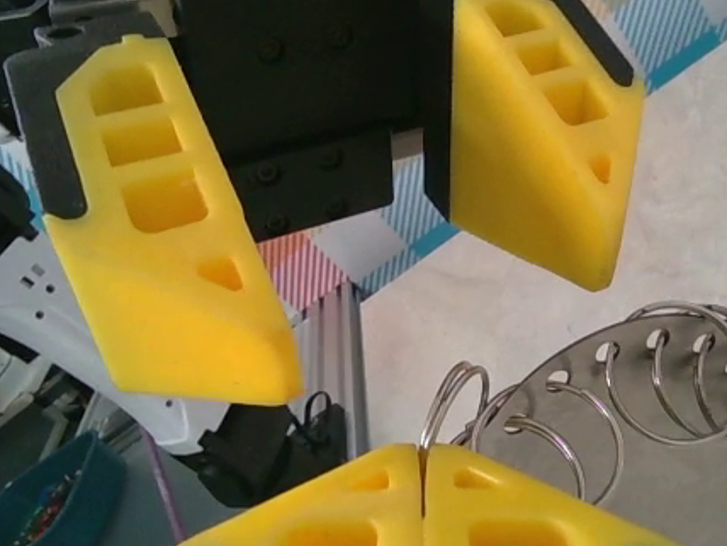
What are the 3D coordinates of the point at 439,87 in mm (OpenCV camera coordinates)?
(18, -43, 152)

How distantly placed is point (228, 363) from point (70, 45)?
6.5cm

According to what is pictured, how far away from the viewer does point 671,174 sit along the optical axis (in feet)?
1.899

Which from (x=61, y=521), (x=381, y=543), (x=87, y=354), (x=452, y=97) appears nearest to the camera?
(x=381, y=543)

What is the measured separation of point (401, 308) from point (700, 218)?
32.7cm

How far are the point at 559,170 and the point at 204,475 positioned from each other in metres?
0.481

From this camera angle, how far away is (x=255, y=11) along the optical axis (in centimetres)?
13.8

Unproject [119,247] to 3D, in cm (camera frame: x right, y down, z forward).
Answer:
(-3.3, -0.4, 9.3)

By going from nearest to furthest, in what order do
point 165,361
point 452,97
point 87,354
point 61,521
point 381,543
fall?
1. point 381,543
2. point 165,361
3. point 452,97
4. point 87,354
5. point 61,521

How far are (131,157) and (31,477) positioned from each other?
1010mm

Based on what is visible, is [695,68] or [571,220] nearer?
[571,220]

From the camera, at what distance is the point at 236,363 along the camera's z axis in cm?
9.3

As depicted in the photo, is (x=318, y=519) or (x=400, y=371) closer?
(x=318, y=519)

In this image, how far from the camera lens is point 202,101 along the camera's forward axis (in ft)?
0.479

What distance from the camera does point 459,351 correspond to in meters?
0.623

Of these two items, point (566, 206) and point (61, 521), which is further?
point (61, 521)

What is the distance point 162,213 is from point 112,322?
1.7cm

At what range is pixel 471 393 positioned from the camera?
57.4 cm

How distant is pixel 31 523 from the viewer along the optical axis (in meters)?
0.988

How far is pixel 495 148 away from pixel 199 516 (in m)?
0.687

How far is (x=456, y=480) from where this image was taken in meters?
0.082

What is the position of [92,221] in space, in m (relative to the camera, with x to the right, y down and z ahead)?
(-0.037, -0.007, 0.094)

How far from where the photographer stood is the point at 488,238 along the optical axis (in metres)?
0.150
